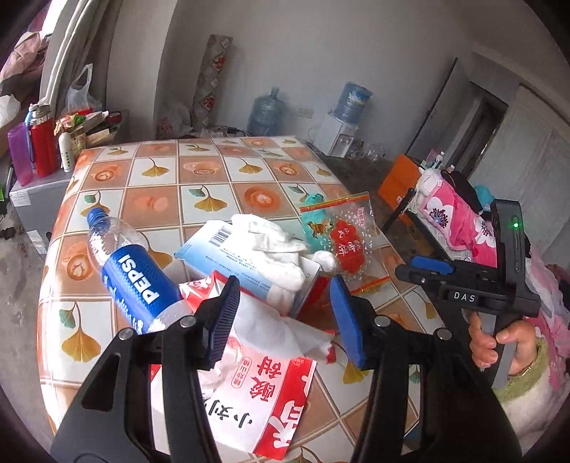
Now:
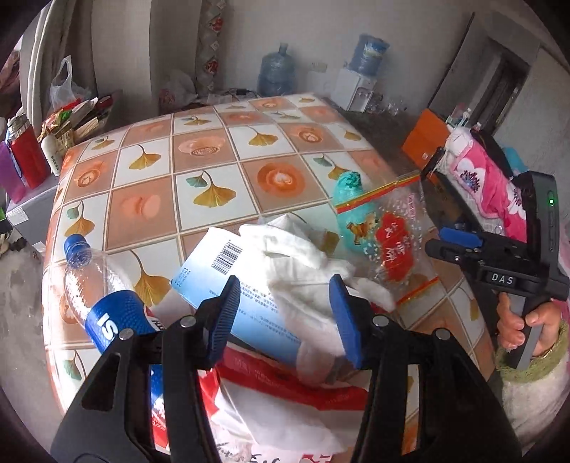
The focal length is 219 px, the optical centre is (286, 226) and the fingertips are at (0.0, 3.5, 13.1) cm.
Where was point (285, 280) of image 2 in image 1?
[261, 247]
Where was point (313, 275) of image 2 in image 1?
[280, 246]
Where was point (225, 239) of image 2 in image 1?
[220, 226]
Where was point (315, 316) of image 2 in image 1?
[281, 270]
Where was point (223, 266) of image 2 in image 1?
[217, 241]
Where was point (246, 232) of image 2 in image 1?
[236, 219]
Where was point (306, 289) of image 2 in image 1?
[275, 255]
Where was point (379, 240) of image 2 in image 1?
[333, 237]
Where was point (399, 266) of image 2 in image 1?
[351, 261]
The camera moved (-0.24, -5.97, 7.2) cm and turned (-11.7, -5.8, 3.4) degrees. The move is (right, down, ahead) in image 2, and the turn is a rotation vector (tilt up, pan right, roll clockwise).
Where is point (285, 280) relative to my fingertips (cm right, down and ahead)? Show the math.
In image 1: (261, 247)
Lens distortion: small
With the camera's turn undone = (261, 247) rotated by (11.7, 5.8, -3.4) degrees = (283, 203)
Parallax in y = 203 - 280 = -77 px
Pixels from centre = 203 - 226 = -23 px
Depth = (focal length × move down - pixels from centre × move ahead) / parallax = (219 × (-5.97) - (-23) × 7.2) / (-77) = (-1307.43 - (-165.6)) / (-77) = -1141.83 / (-77) = 14.8 cm
Right of the camera = (x - centre x) × depth / focal length = (285 - 286) × 14.8 / 219 = -0.1 cm
Down from the camera = (y - centre y) × depth / focal length = (280 - 226) × 14.8 / 219 = 3.6 cm
From the fingertips = (right, down, depth) - fingertips = (-0.1, 3.6, 14.8) - (0.0, 3.5, 13.1) = (-0.1, 0.1, 1.7) cm
Is that point where the fingertips would close? no
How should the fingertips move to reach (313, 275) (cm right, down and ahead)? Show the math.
In image 1: (280, 246)
Lens distortion: small
With the camera's turn undone = (280, 246) rotated by (11.7, 5.8, -3.4) degrees = (302, 201)
Parallax in y = 201 - 275 = -74 px
Pixels from centre = 201 - 226 = -25 px
Depth = (focal length × move down - pixels from centre × move ahead) / parallax = (219 × (-5.97) - (-25) × 7.2) / (-74) = (-1307.43 - (-180)) / (-74) = -1127.43 / (-74) = 15.2 cm
Right of the camera = (x - centre x) × depth / focal length = (313 - 286) × 15.2 / 219 = 1.9 cm
Down from the camera = (y - centre y) × depth / focal length = (275 - 226) × 15.2 / 219 = 3.4 cm
From the fingertips = (right, down, depth) - fingertips = (1.9, 3.4, 15.2) - (0.0, 3.5, 13.1) = (1.9, -0.1, 2.1) cm
Is that point where the fingertips would close? no
